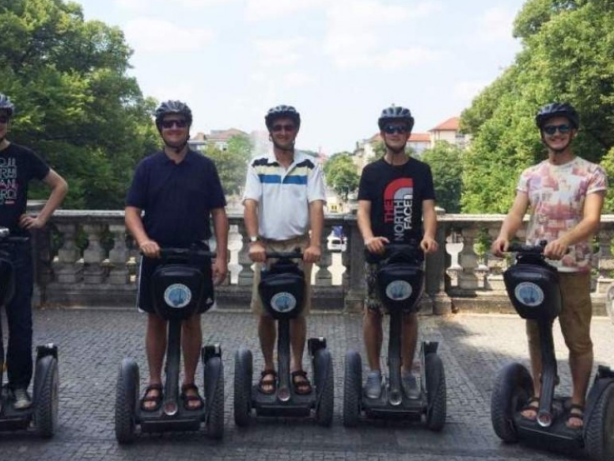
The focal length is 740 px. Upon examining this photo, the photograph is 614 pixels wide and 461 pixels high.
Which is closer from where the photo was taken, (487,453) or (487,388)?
(487,453)

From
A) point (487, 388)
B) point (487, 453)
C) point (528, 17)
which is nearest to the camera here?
point (487, 453)

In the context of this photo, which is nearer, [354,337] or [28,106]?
[354,337]

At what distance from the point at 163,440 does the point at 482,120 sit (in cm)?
5022

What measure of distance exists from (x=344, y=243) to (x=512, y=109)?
104ft

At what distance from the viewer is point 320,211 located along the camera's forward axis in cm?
514

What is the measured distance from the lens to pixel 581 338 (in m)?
4.63

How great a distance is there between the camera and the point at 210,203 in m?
4.79

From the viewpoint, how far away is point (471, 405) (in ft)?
18.2

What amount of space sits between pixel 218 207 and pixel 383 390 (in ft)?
5.40

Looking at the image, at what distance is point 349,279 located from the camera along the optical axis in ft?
29.3

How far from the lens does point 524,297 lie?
174 inches

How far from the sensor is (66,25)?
109 ft

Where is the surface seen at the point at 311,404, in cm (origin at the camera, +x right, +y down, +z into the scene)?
(3, 116, 494)

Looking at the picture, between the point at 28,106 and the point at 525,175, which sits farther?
the point at 28,106

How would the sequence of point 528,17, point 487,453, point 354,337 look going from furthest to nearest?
1. point 528,17
2. point 354,337
3. point 487,453

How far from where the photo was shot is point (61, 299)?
913 centimetres

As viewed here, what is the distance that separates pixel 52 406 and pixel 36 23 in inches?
1177

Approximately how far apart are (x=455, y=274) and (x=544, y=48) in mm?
19433

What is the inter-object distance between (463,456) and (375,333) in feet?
3.23

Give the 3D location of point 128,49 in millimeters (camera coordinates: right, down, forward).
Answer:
(-9472, -9598, 38845)

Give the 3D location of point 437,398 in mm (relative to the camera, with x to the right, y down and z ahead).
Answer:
(848, 1097, 4845)

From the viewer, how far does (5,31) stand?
28.7m
